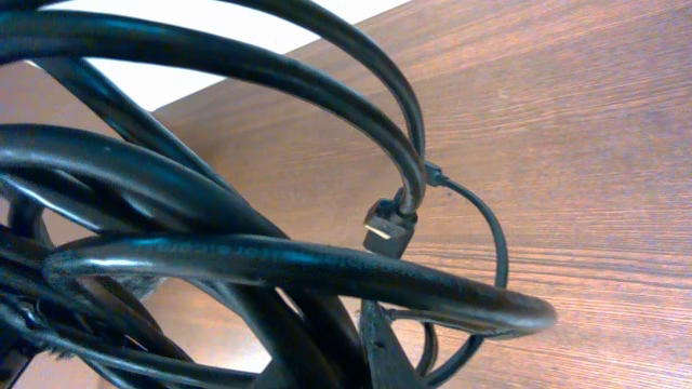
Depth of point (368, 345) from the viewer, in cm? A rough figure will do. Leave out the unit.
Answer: 7
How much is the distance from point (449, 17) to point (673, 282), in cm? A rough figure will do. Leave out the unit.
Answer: 40
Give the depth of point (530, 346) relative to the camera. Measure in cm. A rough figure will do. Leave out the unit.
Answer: 35
